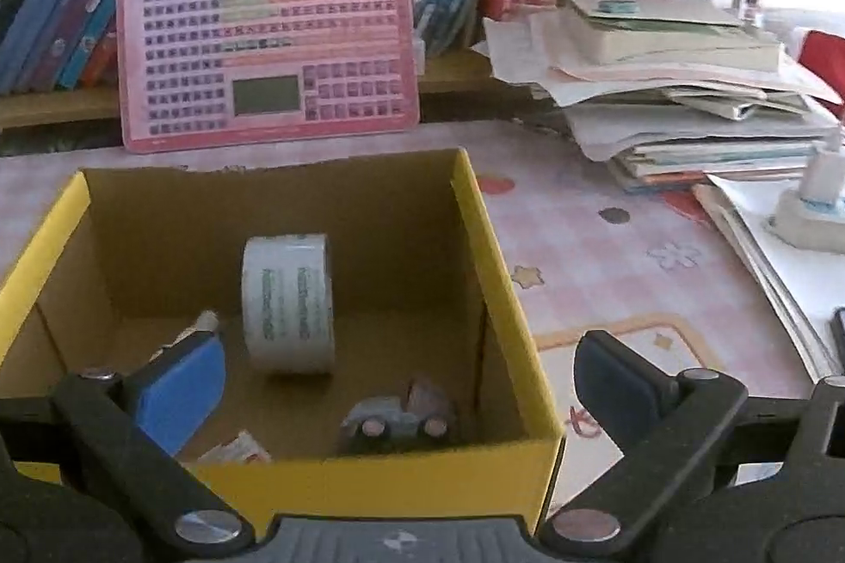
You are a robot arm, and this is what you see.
1. Find the small toy car. Give the pixel, then the depth in cm.
(397,419), 29 centimetres
2. 2.4 centimetres of clearance, enough for the tape roll? Answer yes or no.
No.
